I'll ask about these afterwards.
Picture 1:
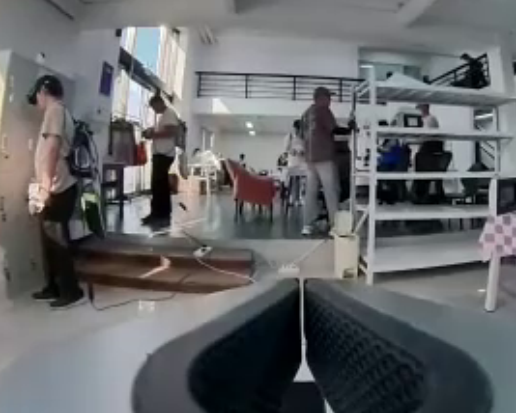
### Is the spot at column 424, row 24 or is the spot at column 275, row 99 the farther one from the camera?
The spot at column 275, row 99.

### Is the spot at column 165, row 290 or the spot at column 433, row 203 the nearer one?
The spot at column 165, row 290.

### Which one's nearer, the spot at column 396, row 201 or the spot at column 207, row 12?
The spot at column 207, row 12.

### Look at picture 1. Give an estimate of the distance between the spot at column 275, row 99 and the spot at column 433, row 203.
Around 13.3 ft.

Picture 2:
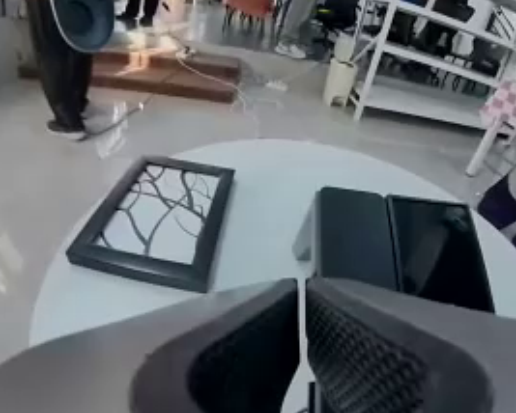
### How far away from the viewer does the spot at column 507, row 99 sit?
Around 4.5 ft.

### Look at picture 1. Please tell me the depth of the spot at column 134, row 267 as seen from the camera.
Around 9.0 ft.

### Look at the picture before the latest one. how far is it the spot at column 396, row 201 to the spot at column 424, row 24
Around 7.7 ft.

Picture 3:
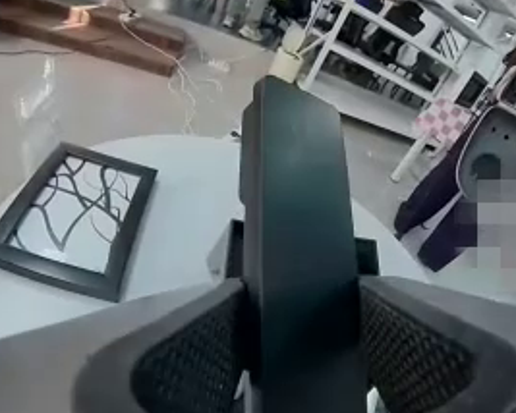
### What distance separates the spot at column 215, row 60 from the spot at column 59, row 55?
Around 4.5 ft.

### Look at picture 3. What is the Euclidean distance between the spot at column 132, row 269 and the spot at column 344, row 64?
Around 13.3 ft.

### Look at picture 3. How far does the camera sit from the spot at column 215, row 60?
Around 8.2 ft.

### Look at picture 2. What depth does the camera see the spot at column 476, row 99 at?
Around 9.2 ft.

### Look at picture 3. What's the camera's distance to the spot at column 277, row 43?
Around 9.1 ft.

